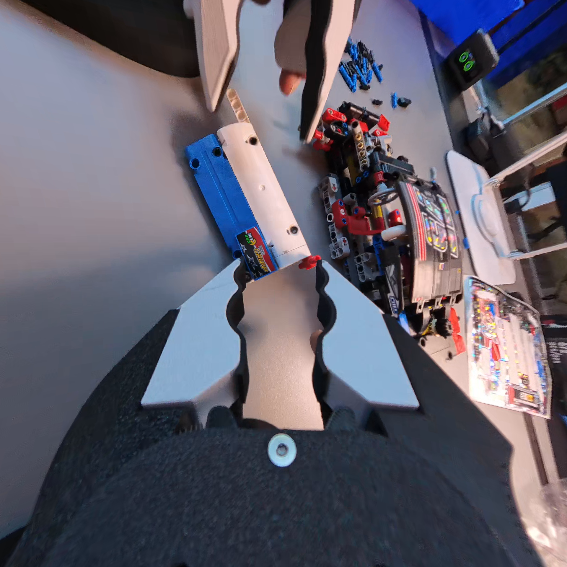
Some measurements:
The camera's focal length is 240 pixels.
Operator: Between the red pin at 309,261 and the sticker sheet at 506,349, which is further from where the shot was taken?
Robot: sticker sheet
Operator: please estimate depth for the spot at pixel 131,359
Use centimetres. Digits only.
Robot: 7.3
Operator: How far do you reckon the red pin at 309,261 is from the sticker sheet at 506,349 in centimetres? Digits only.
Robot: 33.8
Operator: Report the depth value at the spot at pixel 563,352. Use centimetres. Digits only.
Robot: 37.5
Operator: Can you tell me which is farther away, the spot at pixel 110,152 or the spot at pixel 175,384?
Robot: spot at pixel 110,152
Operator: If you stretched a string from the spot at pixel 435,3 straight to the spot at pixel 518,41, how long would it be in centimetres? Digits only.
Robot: 475.4
